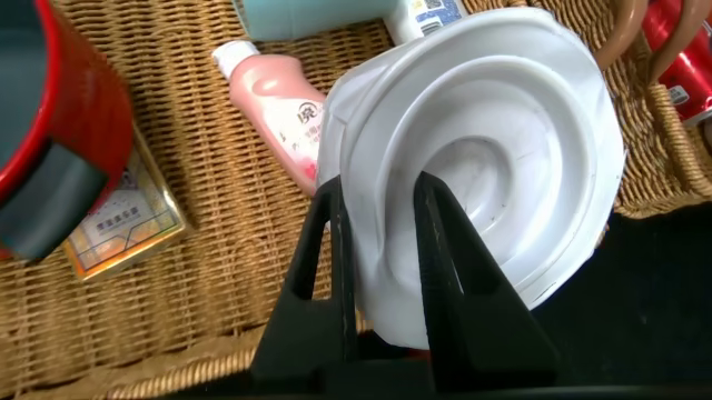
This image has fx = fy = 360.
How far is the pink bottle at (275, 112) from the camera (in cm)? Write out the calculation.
Real size ≈ 4.4 cm
Opposite edges: (256, 128), (311, 85)
Size in pixels = √((311 − 256)² + (128 − 85)²) = 70 px
Distance from the camera = focal length × real size / size in pixels = 360 × 4.4 / 70 = 22.6 cm
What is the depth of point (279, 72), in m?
0.22
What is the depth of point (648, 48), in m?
0.23
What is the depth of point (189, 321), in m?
0.22
